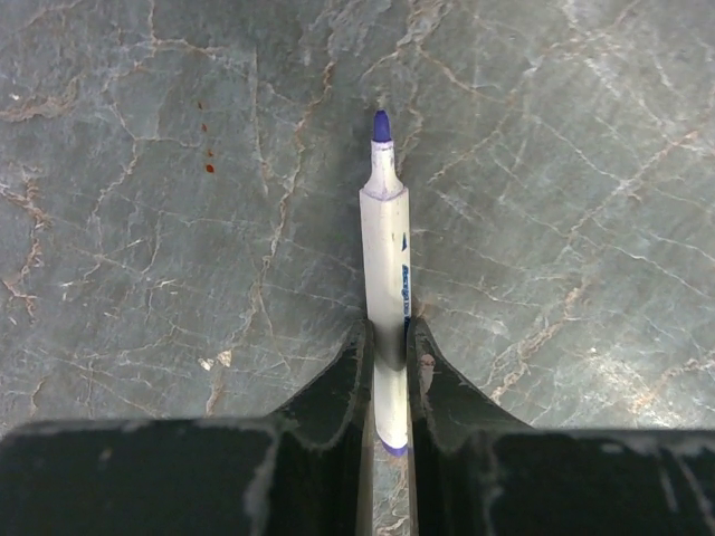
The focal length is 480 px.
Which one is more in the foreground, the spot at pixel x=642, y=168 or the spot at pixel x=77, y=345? spot at pixel x=642, y=168
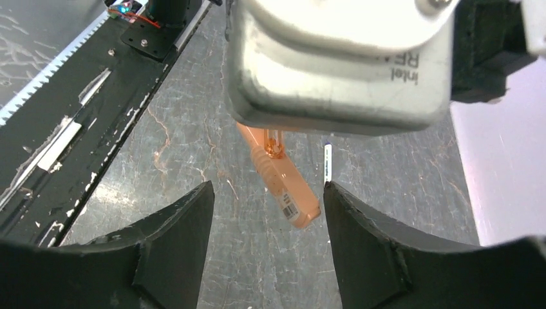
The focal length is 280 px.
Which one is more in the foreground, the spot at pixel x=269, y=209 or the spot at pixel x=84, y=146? spot at pixel x=84, y=146
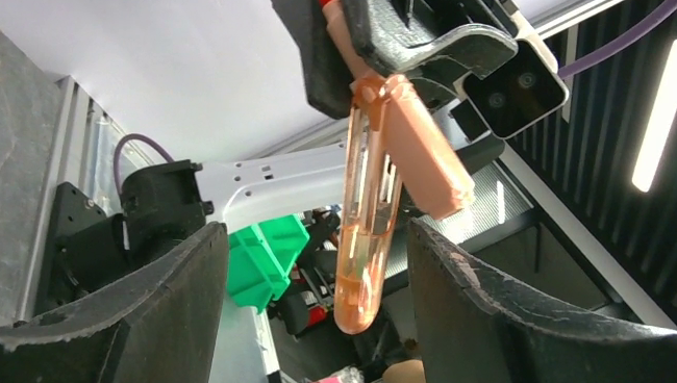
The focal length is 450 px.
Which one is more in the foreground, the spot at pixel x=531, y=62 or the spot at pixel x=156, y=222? spot at pixel x=531, y=62
